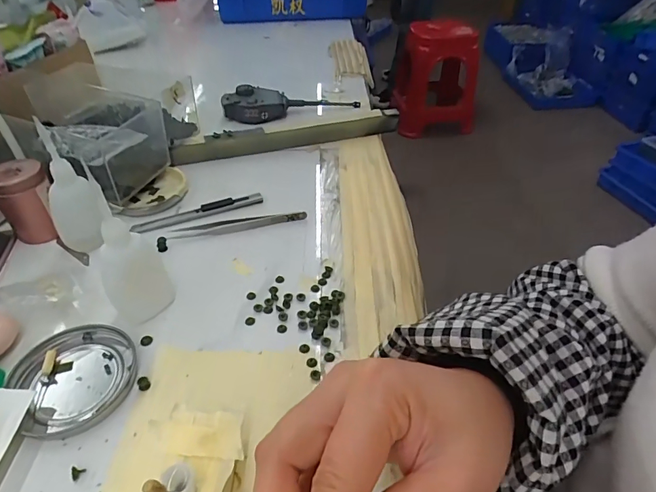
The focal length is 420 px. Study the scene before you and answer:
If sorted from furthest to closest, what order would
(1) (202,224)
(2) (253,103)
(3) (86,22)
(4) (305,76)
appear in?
(4) (305,76) > (3) (86,22) > (2) (253,103) > (1) (202,224)

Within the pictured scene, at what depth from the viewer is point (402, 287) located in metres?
0.334

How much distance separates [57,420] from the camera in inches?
9.77

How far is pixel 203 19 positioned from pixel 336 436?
1.273 metres

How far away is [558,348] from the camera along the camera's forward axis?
23.2 centimetres

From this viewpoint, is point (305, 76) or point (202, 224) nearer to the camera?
point (202, 224)

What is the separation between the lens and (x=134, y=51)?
87.5 cm

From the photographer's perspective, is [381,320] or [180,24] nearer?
[381,320]

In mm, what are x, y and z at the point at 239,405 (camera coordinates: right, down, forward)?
(-56, 101, 259)

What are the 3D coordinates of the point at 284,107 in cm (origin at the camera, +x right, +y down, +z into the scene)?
(-5.9, -18.9, 57.0)

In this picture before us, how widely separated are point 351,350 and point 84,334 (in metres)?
0.193

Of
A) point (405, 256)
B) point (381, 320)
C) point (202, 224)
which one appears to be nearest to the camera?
point (381, 320)

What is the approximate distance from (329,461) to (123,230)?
208 mm

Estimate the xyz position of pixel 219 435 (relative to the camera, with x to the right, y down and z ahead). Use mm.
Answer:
(-56, 97, 210)

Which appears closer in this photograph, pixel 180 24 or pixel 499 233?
pixel 180 24

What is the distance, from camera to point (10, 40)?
52.7 centimetres

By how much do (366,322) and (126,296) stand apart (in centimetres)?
17.6

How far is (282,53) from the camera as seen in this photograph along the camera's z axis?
1.015 meters

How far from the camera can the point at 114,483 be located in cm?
22.3

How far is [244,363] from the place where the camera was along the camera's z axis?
0.282 metres

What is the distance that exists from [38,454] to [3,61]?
18.79 inches

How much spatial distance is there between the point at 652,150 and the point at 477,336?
1.948 m

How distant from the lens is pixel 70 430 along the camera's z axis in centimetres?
24.4
